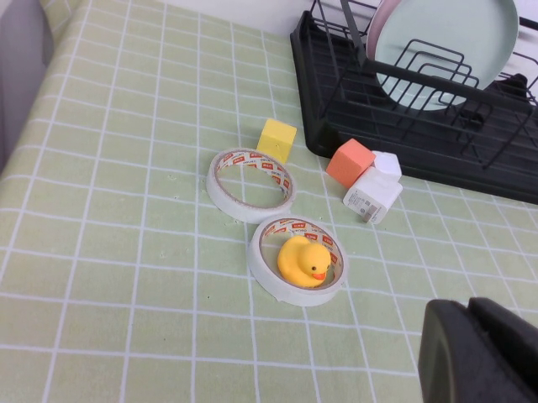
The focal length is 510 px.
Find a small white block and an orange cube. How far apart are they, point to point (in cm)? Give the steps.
Small white block: at (372, 195), depth ≈ 54.1 cm
Orange cube: at (351, 159), depth ≈ 56.4 cm
Offset across the image ≈ 4.4 cm
Depth offset = 56.4 − 54.1 = 2.3 cm
Straight-line distance = √(offset across the image² + depth offset²) = √(4.4² + 2.3²) = 5.0 cm
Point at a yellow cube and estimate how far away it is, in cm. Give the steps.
Position in the image: (275, 143)
Edges: (270, 155), (283, 122)
Size in pixels = √((283 − 270)² + (155 − 122)²) = 35 px
Real size ≈ 4.0 cm
Depth = focal length × real size ÷ size in pixels = 510 × 4.0 ÷ 35 = 58.3 cm
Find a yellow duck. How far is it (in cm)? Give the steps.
Position in the image: (303, 260)
Edges: (293, 284), (312, 242)
Size in pixels = √((312 − 293)² + (284 − 242)²) = 46 px
Real size ≈ 4.1 cm
Depth = focal length × real size ÷ size in pixels = 510 × 4.1 ÷ 46 = 45.5 cm
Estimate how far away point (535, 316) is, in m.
0.54
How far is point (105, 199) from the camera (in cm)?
46.0
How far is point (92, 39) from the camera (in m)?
0.63
